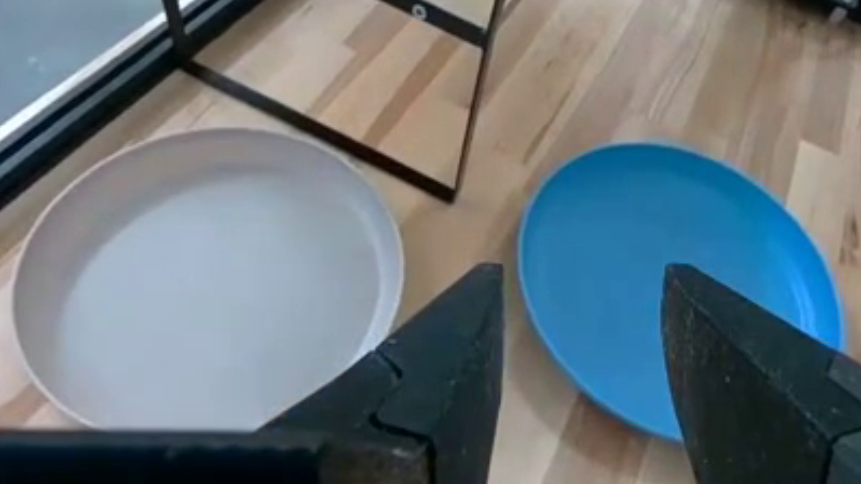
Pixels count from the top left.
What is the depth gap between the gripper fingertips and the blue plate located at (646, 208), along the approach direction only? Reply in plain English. About 327 mm along the axis.
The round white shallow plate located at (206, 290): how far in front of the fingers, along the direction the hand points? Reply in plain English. About 228 mm.
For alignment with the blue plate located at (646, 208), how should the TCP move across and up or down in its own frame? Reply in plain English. To center the blue plate located at (646, 208) on the tool axis, the gripper moves 66 mm to the right and 122 mm down.
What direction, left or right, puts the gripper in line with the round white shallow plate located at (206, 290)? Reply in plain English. From what I can see, left.
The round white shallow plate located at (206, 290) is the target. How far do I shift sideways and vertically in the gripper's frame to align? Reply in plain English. You'd move 182 mm to the left and 128 mm down.
